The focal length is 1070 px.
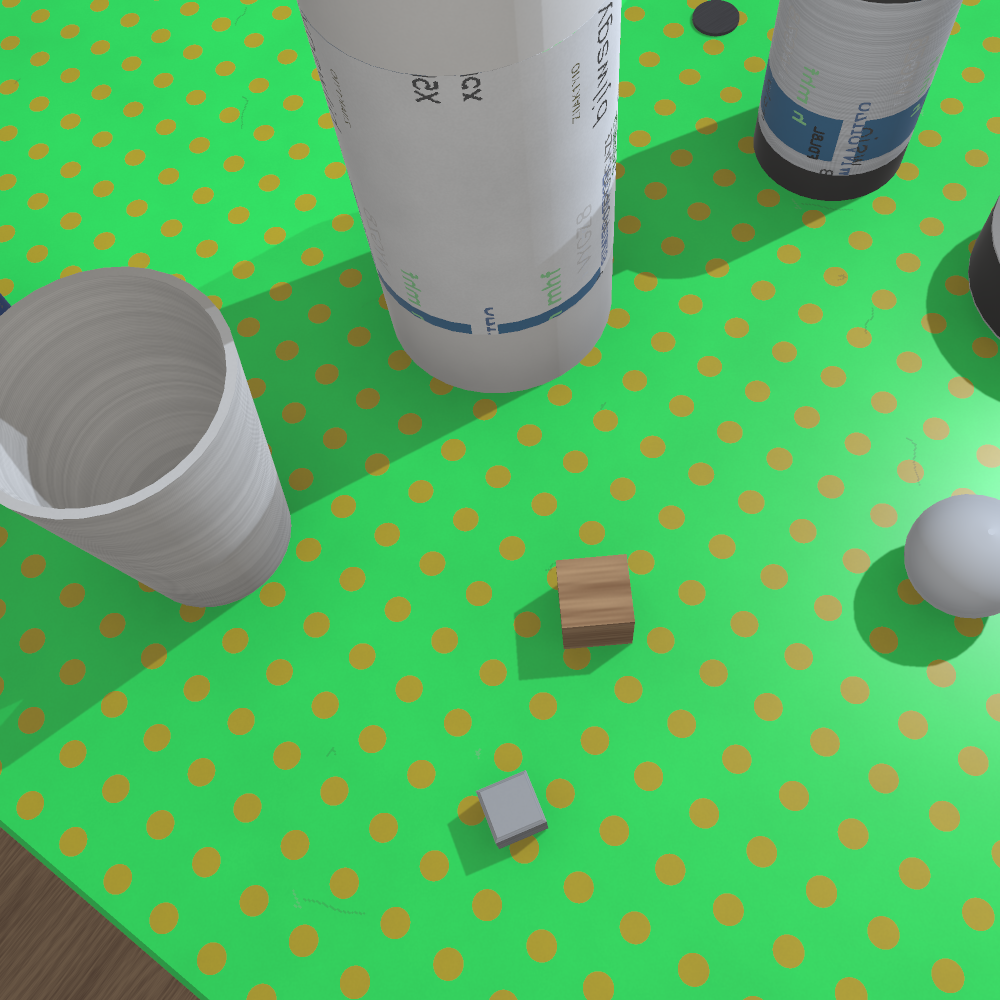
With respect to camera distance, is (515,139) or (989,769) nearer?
(515,139)

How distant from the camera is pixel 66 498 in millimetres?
338

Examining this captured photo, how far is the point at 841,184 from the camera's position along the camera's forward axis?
0.421m

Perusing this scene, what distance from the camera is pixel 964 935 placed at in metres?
0.315

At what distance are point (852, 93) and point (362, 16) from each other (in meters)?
0.204

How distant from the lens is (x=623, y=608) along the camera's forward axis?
0.341 meters

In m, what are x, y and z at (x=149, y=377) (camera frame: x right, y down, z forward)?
(-0.115, -0.040, 0.348)

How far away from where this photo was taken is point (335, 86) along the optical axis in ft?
0.946

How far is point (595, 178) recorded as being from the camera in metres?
0.325

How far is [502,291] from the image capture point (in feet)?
1.136

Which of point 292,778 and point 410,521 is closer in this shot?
point 292,778

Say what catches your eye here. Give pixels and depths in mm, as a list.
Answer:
- block (512, 809): 324 mm
- coin (715, 18): 474 mm

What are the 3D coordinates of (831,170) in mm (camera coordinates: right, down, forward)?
(129, -128, 415)

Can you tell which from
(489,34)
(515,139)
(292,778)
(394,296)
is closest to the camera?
(489,34)

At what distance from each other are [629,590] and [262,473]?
4.81 inches

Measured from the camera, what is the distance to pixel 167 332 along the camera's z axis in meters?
0.329

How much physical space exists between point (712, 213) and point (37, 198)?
28.9cm

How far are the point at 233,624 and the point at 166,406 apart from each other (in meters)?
0.079
